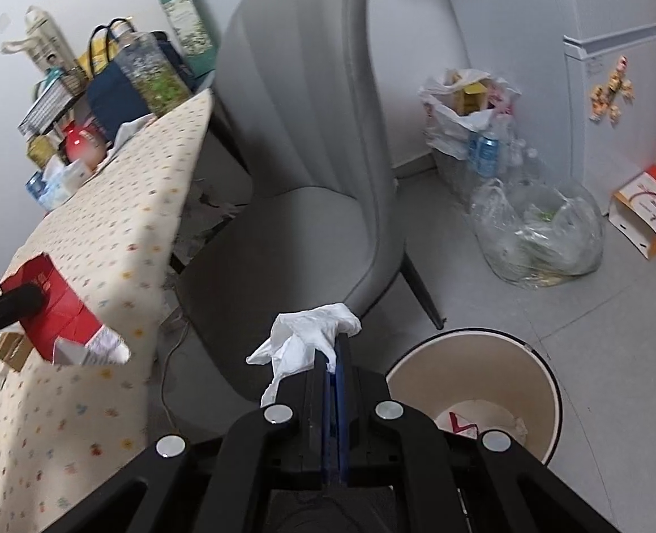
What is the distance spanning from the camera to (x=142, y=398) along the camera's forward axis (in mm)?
214

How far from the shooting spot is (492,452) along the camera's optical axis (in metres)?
0.062

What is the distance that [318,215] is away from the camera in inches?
26.81

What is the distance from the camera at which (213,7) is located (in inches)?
30.00

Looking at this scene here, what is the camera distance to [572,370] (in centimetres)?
65.2

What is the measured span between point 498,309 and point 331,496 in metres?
0.729

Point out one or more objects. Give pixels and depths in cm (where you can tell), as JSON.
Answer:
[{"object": "cream trash bin", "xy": [541, 365], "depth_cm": 35.0}, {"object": "grey chair", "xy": [304, 150], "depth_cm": 70.0}, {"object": "crumpled white tissue", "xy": [309, 337], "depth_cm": 12.7}, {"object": "orange box", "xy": [655, 213]}]

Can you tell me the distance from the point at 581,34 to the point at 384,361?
0.929 metres

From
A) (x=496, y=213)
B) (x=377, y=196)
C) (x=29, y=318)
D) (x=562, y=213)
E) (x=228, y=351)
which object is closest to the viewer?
(x=29, y=318)

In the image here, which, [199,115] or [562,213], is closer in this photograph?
[199,115]

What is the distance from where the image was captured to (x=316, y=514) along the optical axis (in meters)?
0.261

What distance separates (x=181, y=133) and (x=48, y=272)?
0.337m

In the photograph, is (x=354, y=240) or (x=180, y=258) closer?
(x=354, y=240)

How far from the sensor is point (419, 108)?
109.4 cm

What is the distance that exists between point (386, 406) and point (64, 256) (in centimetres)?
44.8

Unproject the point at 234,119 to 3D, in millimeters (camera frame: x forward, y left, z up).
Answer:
(712, 211, 329)

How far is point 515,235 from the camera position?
76.2cm

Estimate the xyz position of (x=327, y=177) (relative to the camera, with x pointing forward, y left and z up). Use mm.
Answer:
(713, 1, 185)
